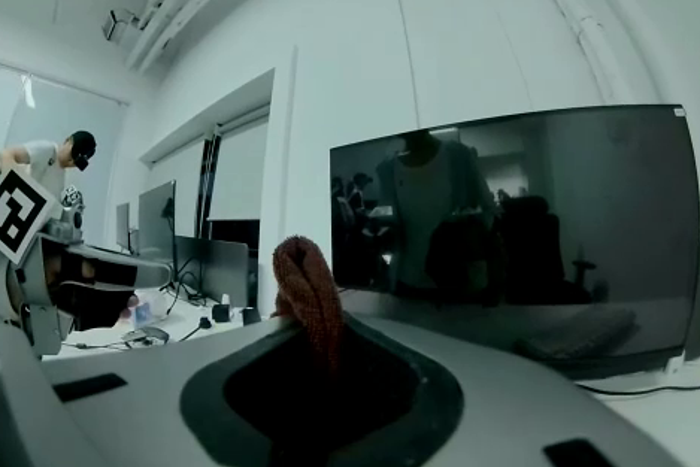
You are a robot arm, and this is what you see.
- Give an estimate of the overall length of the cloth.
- Around 4.5 centimetres, longest side.
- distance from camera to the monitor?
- It's roughly 23.6 centimetres from the lens.
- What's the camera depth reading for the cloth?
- Approximately 7.4 centimetres.
